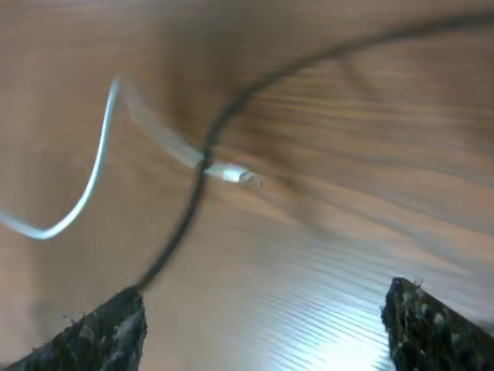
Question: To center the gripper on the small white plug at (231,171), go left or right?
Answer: Left.

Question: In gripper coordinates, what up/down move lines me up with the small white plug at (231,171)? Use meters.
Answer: 0.033 meters down.

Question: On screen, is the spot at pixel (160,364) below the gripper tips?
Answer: Yes.

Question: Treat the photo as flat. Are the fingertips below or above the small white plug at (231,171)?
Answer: Below.

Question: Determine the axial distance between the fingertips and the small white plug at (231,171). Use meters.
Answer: 0.196 meters.

